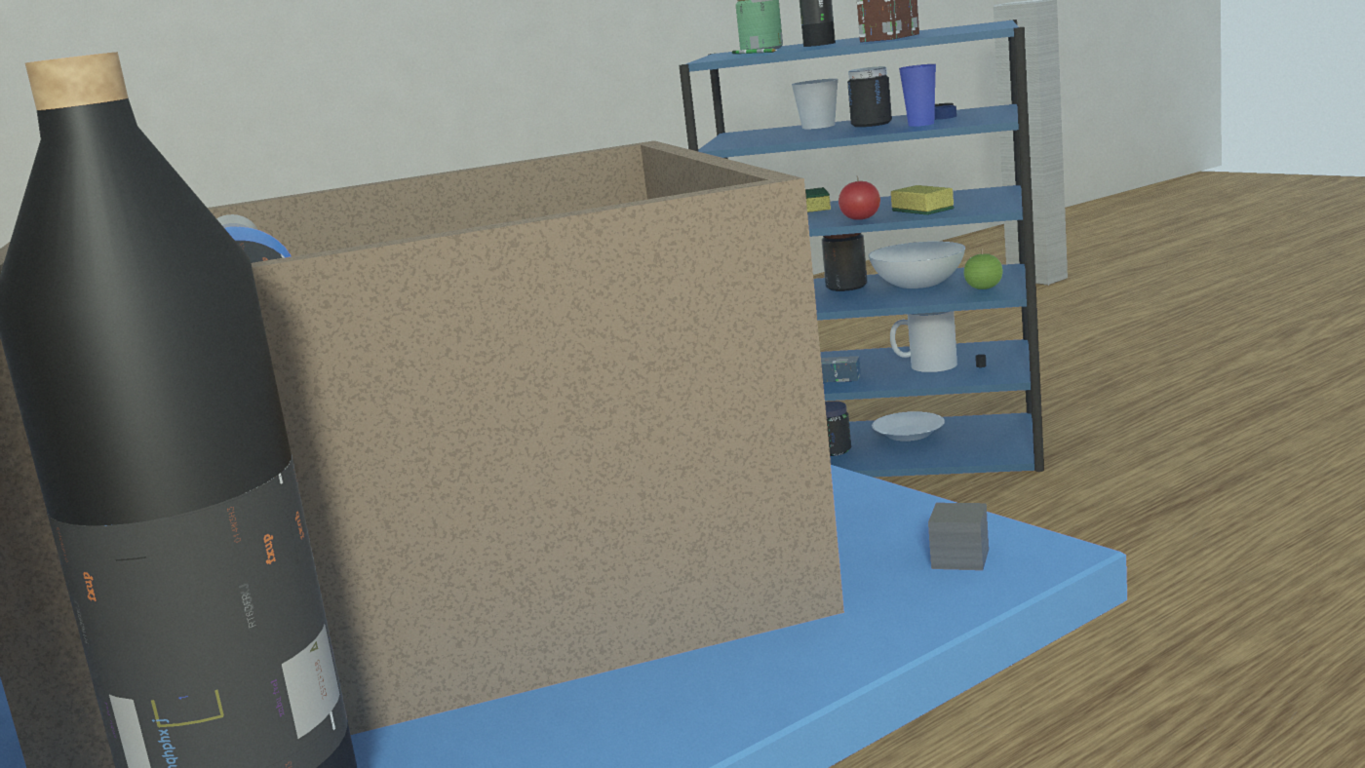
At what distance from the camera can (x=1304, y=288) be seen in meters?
3.495

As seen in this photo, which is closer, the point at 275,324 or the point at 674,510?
the point at 275,324

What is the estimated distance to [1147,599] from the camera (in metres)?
1.952

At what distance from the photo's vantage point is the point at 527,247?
587 millimetres

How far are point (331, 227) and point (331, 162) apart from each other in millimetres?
2750

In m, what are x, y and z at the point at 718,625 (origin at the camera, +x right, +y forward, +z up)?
(0.017, 0.658, -0.118)

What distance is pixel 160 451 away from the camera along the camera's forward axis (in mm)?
460

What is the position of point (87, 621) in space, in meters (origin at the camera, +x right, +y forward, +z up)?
(-0.215, 0.484, -0.086)

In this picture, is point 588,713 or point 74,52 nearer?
point 588,713

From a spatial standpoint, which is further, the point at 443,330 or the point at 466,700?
the point at 466,700

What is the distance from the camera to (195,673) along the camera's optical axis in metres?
0.481

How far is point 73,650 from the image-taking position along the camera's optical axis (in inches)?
22.52

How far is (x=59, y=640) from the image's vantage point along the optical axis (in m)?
0.569

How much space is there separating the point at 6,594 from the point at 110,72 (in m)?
0.234

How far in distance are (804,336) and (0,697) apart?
0.456 meters

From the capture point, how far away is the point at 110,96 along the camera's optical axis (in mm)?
459

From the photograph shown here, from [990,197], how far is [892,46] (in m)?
0.387
